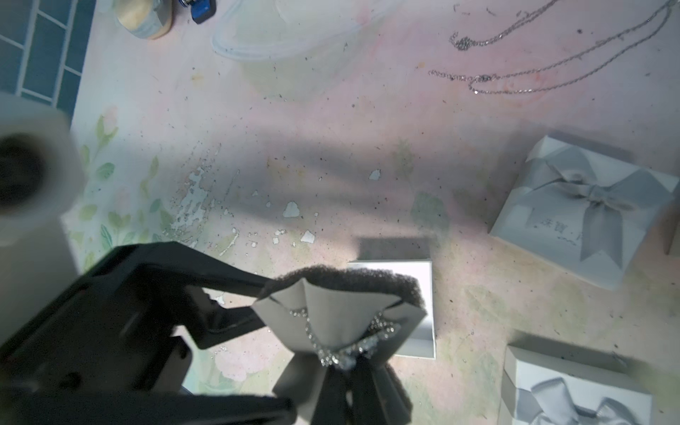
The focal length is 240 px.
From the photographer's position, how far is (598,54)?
18.9 centimetres

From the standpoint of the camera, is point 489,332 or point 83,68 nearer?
point 489,332

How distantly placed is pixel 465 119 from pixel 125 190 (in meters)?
0.48

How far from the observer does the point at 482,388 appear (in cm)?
20.0

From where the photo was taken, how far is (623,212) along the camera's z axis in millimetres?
150

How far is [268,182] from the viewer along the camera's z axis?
282 millimetres

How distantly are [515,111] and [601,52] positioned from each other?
0.07 m

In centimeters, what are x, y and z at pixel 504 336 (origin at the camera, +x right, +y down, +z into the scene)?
(13.3, 9.0, 19.7)

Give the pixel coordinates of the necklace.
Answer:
(346, 353)

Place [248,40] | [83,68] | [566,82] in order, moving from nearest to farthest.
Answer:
1. [566,82]
2. [248,40]
3. [83,68]

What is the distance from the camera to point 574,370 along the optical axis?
169mm

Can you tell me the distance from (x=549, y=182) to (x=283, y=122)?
0.835ft

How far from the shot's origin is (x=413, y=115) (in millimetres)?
232

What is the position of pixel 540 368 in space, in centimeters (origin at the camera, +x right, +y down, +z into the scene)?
(14.0, 9.8, 16.9)

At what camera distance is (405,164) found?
0.23 meters

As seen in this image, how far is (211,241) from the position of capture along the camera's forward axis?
0.31 m

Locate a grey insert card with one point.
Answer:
(342, 309)

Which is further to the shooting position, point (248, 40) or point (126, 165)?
point (126, 165)

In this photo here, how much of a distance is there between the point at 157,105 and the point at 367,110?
12.80 inches
